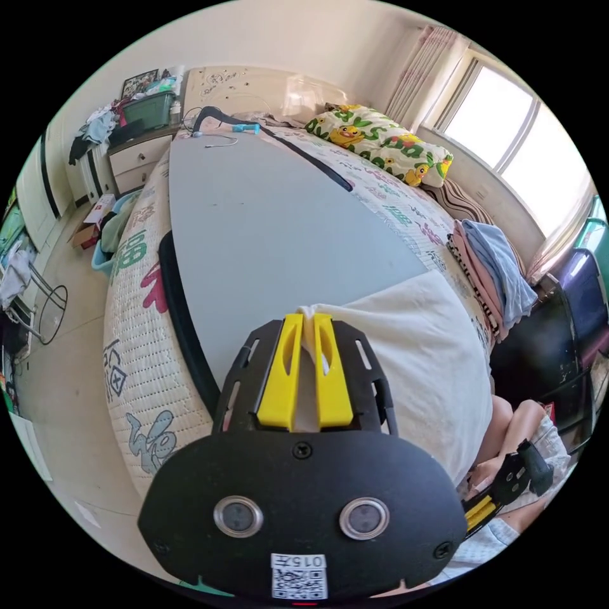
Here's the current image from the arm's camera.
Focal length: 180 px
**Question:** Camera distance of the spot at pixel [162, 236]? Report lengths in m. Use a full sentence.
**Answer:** The distance from the camera to the spot at pixel [162, 236] is 0.274 m.

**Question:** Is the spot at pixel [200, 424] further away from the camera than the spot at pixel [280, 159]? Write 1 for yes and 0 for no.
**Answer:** 0

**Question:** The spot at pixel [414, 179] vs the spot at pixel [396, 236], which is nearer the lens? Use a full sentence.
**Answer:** Of the spot at pixel [396, 236] and the spot at pixel [414, 179], the one nearer the lens is the spot at pixel [396, 236].

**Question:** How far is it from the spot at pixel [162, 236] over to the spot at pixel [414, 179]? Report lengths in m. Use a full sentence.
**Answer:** As the crow flies, the spot at pixel [162, 236] to the spot at pixel [414, 179] is 1.631 m.

